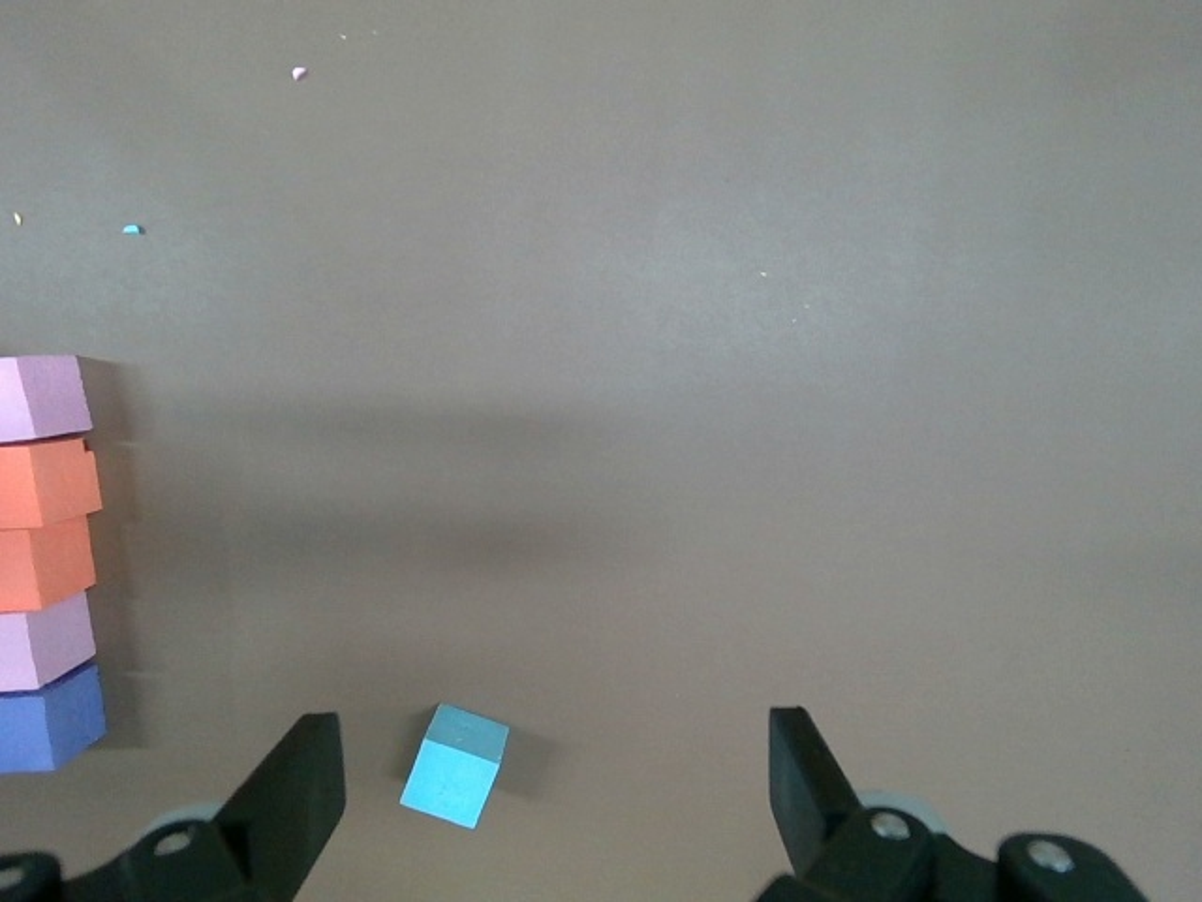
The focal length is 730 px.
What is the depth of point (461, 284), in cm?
55.4
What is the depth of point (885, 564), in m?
0.584
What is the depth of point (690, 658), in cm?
59.5
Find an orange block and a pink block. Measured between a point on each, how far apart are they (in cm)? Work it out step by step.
Orange block: at (47, 564), depth: about 53.6 cm
Pink block: at (44, 643), depth: about 54.3 cm
Gap across the image: about 6.1 cm
Depth gap = 54.3 - 53.6 = 0.7 cm
Distance = sqrt(gap across the image^2 + depth gap^2) = sqrt(6.1^2 + 0.7^2) = 6.1 cm
